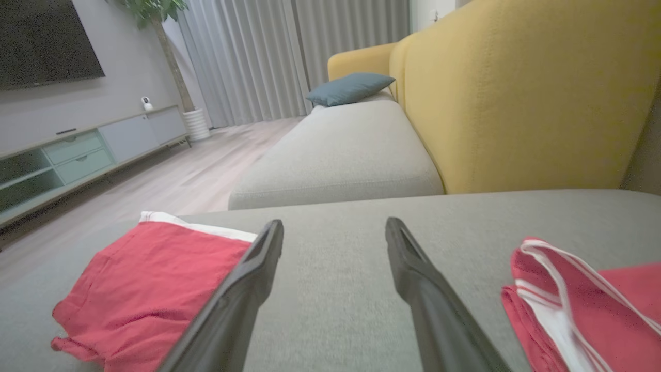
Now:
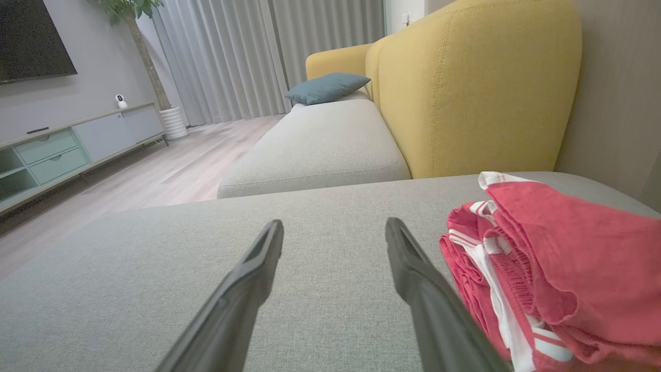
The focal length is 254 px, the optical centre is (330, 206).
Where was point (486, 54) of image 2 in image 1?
[546, 44]
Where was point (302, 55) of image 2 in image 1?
[324, 57]
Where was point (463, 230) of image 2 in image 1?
[535, 280]
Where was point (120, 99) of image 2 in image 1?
[145, 101]
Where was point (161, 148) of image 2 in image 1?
[184, 149]
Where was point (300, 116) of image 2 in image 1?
[320, 118]
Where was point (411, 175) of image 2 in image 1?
[444, 188]
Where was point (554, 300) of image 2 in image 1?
out of view
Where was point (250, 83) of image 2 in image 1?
[271, 85]
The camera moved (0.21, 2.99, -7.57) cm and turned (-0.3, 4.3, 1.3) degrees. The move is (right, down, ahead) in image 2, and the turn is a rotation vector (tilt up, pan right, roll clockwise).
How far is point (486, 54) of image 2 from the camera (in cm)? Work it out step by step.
Same point in image 1: (546, 44)
Lens distortion: too large to triangulate
Depth by eye ≈ 46.2 cm
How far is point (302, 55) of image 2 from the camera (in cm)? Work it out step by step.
Same point in image 1: (324, 57)
Lens distortion: small
Without the rotation = (324, 57) rotated by (0.3, -4.3, -1.3) degrees = (301, 55)
Disparity in x = 301 - 302 = -1 px, too small to triangulate
Depth by eye ≈ 335.7 cm
